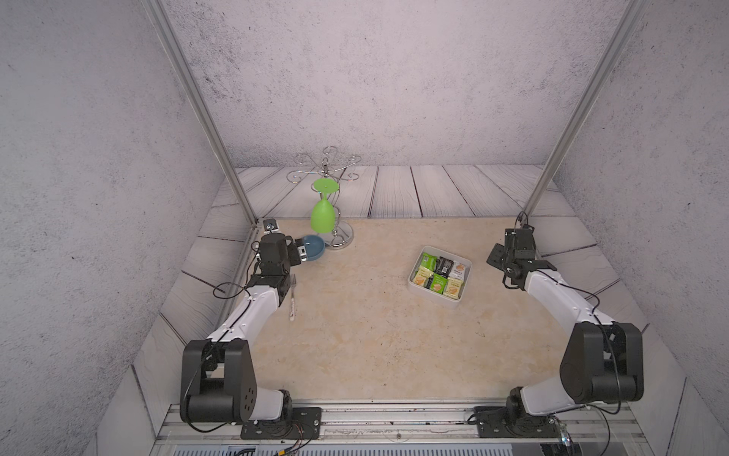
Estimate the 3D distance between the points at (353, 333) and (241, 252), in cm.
60.8
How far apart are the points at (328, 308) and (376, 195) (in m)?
0.495
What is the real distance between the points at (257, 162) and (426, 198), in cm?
67.6
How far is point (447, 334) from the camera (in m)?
0.908
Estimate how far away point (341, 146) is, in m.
1.026
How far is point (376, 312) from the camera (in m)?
0.960
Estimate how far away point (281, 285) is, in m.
0.648
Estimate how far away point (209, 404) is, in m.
0.425
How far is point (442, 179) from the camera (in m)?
1.129
